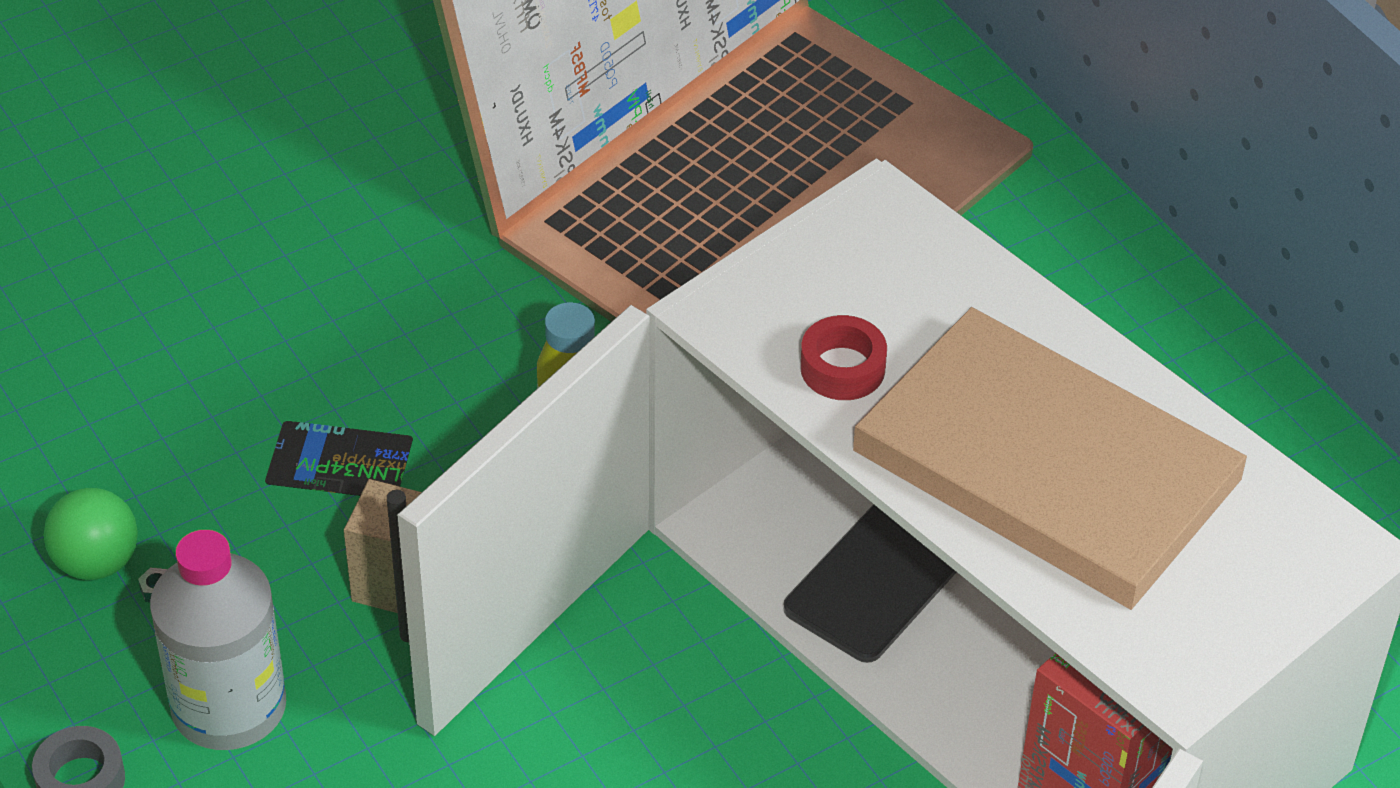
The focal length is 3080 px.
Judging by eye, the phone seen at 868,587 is 1.89 metres from the camera.
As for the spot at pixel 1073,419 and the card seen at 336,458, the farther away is the card seen at 336,458.
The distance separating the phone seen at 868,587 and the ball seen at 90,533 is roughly 0.48 metres.
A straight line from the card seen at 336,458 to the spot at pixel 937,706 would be 0.42 metres long.
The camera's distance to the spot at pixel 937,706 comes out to 1.84 metres.
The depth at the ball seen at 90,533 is 1.87 metres.
